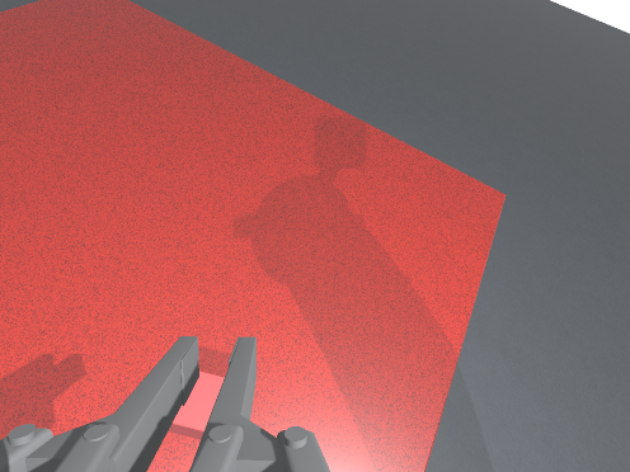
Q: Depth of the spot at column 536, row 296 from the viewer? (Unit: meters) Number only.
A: 1.367
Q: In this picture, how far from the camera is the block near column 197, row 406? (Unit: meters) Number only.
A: 0.331
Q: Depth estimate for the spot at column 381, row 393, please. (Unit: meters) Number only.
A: 0.420
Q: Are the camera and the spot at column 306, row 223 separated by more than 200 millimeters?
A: Yes.
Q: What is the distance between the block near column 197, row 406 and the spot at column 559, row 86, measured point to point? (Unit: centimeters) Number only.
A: 284.6
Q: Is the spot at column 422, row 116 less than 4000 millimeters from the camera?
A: Yes.
